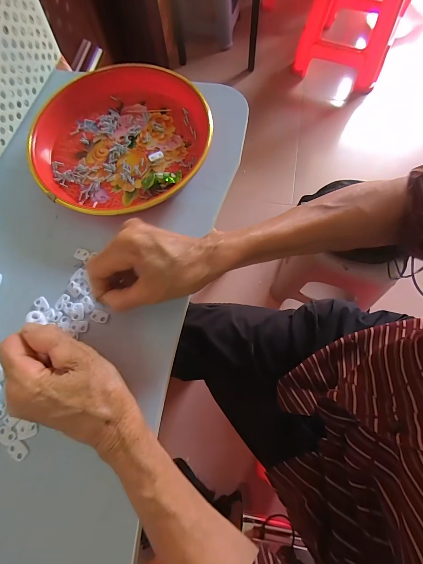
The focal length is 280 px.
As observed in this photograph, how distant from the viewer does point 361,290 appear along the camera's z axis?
0.802 m

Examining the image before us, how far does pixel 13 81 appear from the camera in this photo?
35.2cm

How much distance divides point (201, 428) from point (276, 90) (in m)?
1.557

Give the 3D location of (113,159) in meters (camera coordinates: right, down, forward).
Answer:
(-0.122, -0.151, 0.353)

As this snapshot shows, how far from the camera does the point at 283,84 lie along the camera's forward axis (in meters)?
1.436

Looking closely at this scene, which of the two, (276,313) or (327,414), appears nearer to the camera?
(327,414)

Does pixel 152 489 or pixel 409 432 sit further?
pixel 409 432

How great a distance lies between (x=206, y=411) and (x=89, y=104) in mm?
948

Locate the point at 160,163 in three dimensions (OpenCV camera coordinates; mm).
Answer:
(-63, -146, 350)

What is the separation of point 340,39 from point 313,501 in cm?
234.8

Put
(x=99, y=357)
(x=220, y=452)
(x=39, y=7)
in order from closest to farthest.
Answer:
(x=99, y=357) → (x=39, y=7) → (x=220, y=452)

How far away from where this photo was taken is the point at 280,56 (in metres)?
1.489

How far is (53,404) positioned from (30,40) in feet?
1.428

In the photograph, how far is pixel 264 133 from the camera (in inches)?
48.03

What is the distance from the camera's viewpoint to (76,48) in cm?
103.6

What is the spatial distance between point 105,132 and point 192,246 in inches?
9.18

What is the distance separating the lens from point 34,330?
224 mm

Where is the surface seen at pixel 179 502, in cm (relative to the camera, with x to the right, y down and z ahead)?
(-2.3, 16.1, 20.8)

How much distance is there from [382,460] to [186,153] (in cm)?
38.6

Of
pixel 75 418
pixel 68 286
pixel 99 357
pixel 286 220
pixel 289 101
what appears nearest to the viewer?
pixel 75 418

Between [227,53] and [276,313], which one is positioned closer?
[276,313]

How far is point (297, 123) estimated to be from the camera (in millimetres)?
1289

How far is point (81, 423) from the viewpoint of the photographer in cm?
20.1
